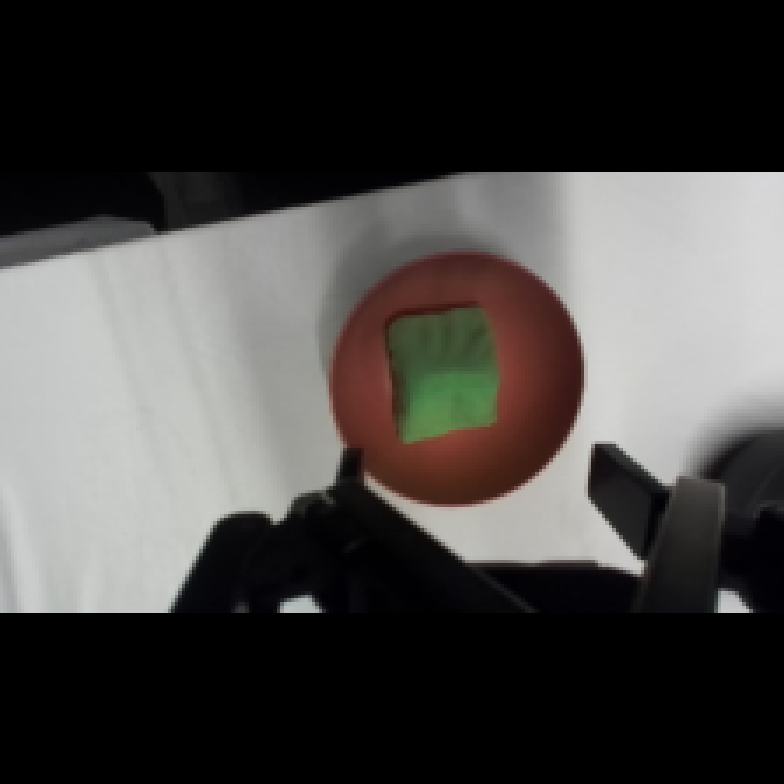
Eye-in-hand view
to get centred horizontally in the frame, the pink bowl at (533, 334) needs to go left.
The pink bowl at (533, 334) reaches the green triangle at (442, 372) after moving, by the camera's directions, 6.8 centimetres left, 2.9 centimetres down and 1.1 centimetres back.
